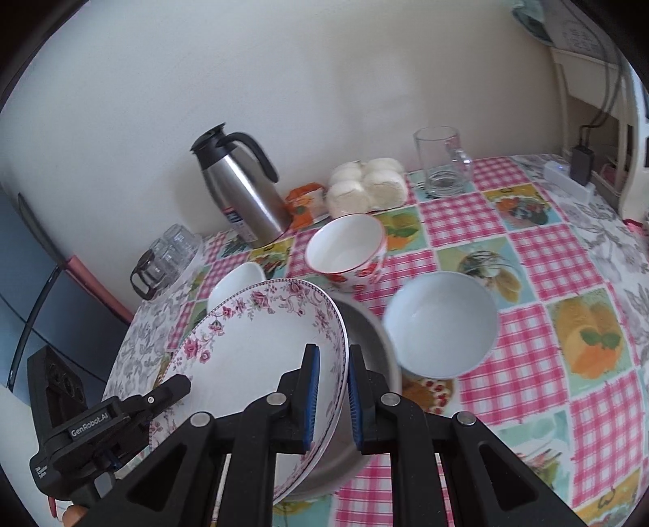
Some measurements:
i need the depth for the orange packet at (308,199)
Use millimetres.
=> 493 mm
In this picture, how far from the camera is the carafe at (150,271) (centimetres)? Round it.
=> 62 cm
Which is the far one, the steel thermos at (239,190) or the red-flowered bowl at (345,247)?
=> The steel thermos
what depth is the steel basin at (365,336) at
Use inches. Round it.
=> 9 in
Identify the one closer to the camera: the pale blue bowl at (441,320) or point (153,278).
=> The pale blue bowl at (441,320)
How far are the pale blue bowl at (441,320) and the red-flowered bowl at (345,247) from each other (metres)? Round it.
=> 0.19 m
